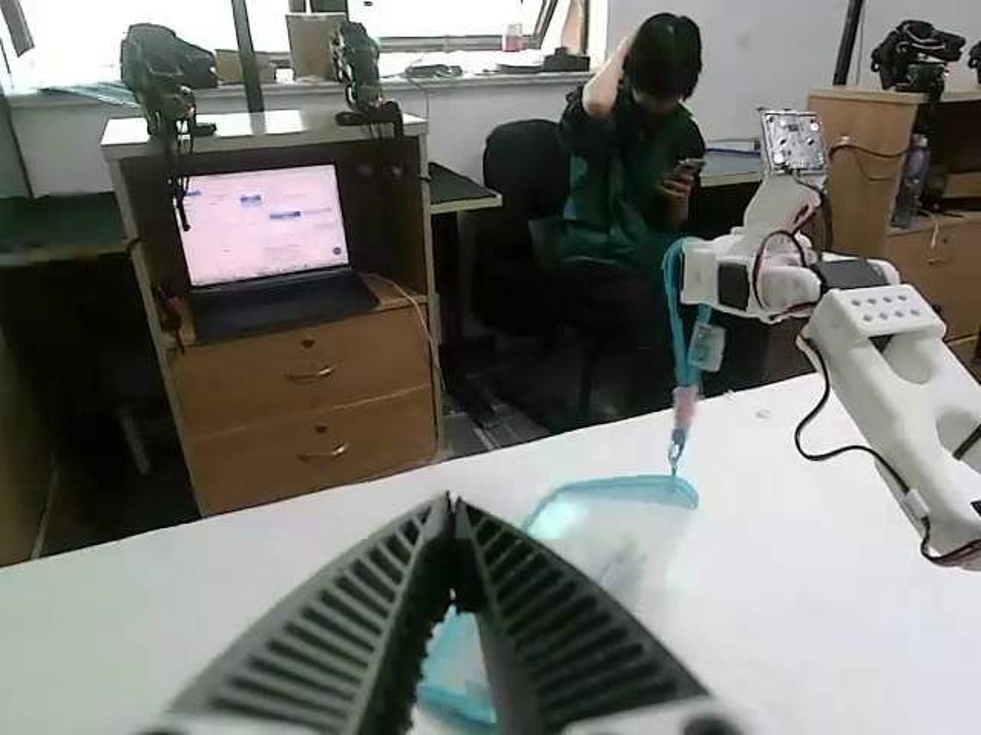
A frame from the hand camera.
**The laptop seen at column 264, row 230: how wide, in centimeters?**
36.1 cm

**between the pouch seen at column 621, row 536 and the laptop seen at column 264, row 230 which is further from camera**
the laptop

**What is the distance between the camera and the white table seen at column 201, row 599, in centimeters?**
54.4 cm

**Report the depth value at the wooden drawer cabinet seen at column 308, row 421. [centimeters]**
154.1 cm

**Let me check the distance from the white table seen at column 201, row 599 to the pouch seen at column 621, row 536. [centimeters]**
34.2 cm

